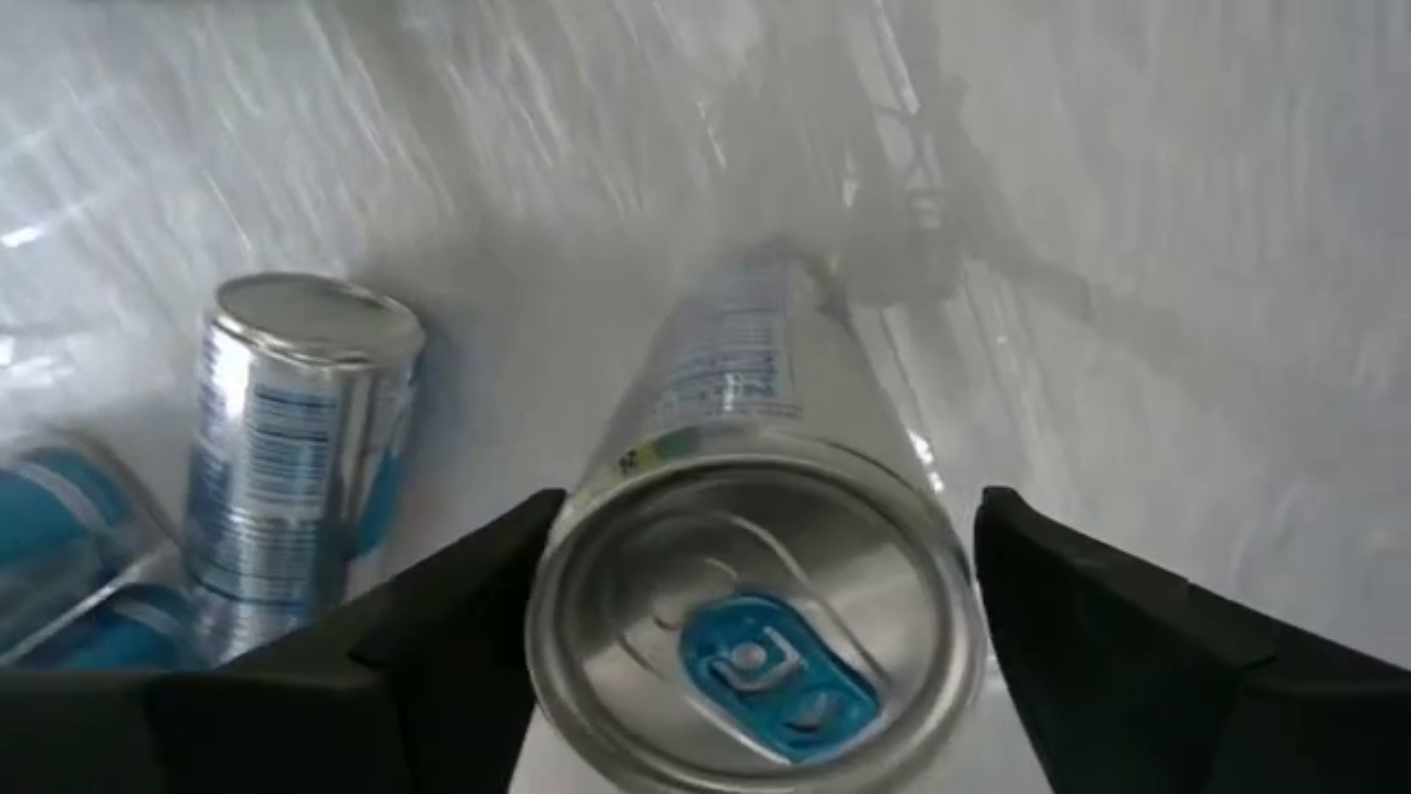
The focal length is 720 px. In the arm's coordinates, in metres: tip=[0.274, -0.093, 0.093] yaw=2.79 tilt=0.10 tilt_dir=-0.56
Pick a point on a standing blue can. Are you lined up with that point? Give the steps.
Standing blue can: at (750, 530)
Going straight down, the gripper lands at: (776, 527)
Error right in the image ≈ -0.003 m
Error up in the image ≈ 0.014 m
Image right, in the arm's axes = (cos(yaw), sin(yaw)) = (cos(2.79), sin(2.79)) = (-0.939, 0.344)
Image up, in the arm's axes = (-sin(yaw), cos(yaw)) = (-0.344, -0.939)
Move = error right × image right + error up × image up = -0.003 × (-0.939, 0.344) + 0.014 × (-0.344, -0.939) = (-0.002, -0.014) m
Target = tip + move = (0.274, -0.093) + (-0.002, -0.014) = (0.272, -0.107) m
Length of the move = √((-0.002)² + (-0.014)²) = 0.014 m
Lined up (within 0.02 m)? 0.014 < 0.02, so yes
